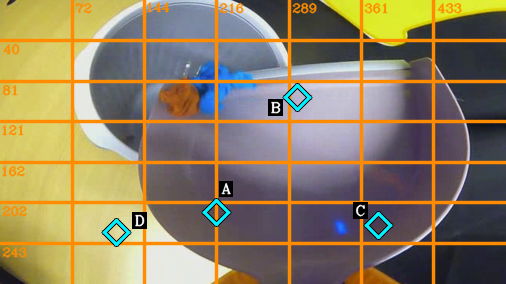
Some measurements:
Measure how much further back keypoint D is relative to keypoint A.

The depth gap between keypoint A and the farther keypoint D is 17.0 cm.

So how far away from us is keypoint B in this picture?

Keypoint B is at a depth of 17.3 cm.

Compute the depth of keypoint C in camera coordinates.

Measured from the camera, keypoint C is 13.1 cm away.

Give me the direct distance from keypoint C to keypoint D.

The distance from keypoint C to keypoint D is 37.8 cm.

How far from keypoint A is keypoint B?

Keypoint B and keypoint A sit about 10.8 cm from each other.

